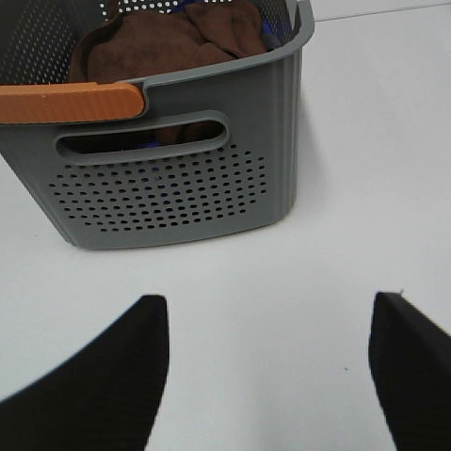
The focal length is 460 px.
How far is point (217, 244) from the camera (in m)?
0.439
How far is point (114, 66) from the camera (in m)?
0.425
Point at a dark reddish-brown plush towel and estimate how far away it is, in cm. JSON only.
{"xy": [157, 41], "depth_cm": 43.3}
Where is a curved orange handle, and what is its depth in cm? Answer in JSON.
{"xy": [54, 102], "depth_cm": 28.9}
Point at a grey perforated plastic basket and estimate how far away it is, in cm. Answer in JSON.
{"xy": [176, 197], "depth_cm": 38.1}
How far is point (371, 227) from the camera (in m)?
0.443
